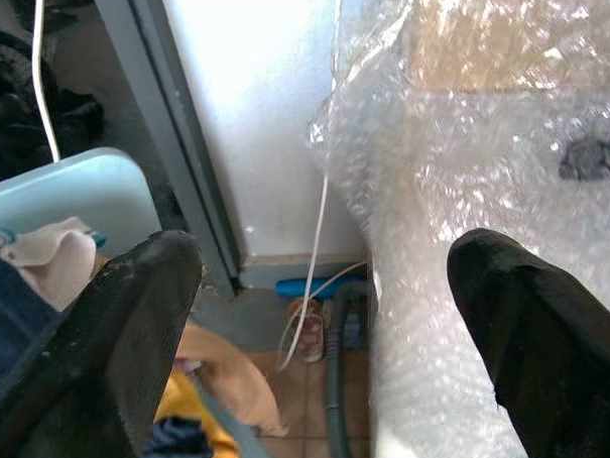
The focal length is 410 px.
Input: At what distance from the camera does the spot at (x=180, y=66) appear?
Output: 68.6 centimetres.
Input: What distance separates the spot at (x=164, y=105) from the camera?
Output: 72.6 centimetres.
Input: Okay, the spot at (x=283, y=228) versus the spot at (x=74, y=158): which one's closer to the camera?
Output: The spot at (x=74, y=158).
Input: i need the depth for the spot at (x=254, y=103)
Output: 76.0 centimetres.
